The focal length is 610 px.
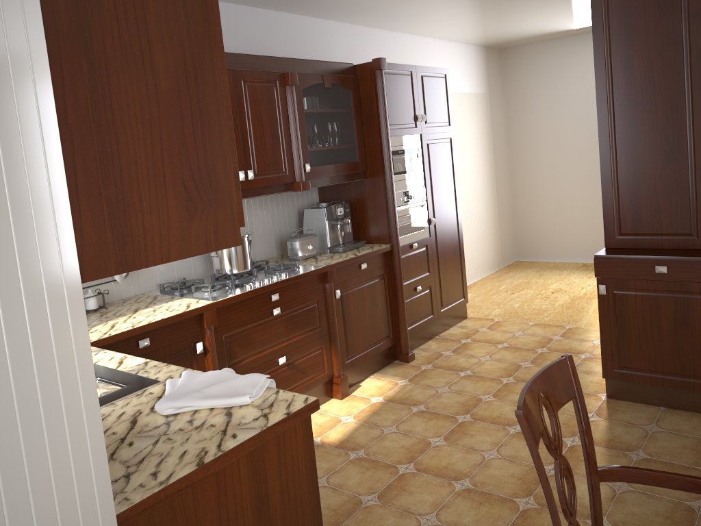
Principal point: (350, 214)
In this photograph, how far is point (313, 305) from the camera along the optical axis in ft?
11.4

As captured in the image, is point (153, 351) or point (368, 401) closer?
point (153, 351)

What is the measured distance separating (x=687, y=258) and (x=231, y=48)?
2802mm

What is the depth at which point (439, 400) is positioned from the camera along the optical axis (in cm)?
345

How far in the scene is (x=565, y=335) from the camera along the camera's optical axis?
433 cm

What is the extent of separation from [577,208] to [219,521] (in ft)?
19.9

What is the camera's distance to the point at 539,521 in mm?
2279

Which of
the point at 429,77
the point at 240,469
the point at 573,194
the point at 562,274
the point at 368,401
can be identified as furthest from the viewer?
the point at 573,194

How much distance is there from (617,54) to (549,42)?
148 inches

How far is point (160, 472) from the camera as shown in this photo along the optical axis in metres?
1.29

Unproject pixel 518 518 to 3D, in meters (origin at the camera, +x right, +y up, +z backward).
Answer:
(0.64, -1.16, -2.31)

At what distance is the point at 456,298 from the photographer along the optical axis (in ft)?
15.8

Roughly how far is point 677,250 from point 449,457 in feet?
5.01

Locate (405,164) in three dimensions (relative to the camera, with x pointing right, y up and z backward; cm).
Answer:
(39, 36, -427)

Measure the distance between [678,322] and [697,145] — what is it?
86 centimetres

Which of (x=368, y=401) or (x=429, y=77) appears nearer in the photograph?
(x=368, y=401)

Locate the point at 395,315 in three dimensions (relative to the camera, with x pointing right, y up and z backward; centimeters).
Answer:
(31, -69, -412)

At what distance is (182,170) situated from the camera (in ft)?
4.27

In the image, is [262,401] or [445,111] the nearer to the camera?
[262,401]

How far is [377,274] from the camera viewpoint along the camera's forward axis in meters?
3.96

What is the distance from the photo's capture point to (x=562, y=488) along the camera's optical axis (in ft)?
4.03

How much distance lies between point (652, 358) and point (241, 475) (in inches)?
95.0

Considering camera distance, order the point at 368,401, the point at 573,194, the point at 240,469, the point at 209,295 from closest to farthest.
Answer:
the point at 240,469, the point at 209,295, the point at 368,401, the point at 573,194
